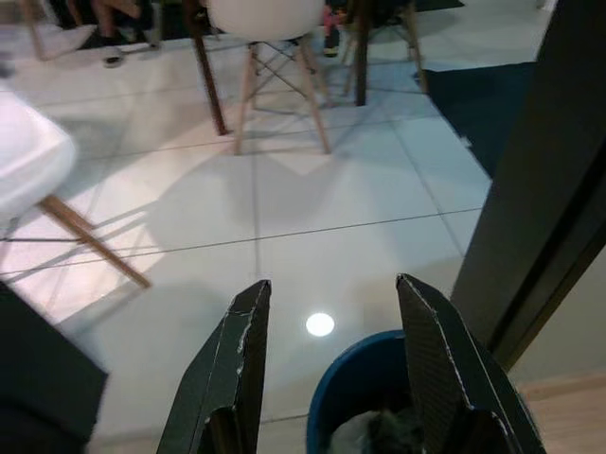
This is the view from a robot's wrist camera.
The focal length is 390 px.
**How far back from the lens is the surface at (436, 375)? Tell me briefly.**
The distance from the camera to the surface at (436, 375) is 80 mm.

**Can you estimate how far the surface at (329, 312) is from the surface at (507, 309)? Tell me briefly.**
The distance separating the surface at (507, 309) and the surface at (329, 312) is roughly 417 mm.

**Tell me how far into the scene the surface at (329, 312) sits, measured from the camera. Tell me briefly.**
The surface at (329, 312) has a depth from the camera of 921 mm.

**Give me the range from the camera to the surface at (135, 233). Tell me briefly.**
The surface at (135, 233) lies at roughly 1131 mm from the camera.

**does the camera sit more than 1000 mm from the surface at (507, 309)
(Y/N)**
N.

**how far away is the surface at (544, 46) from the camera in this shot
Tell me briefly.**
The camera is separated from the surface at (544, 46) by 454 mm.

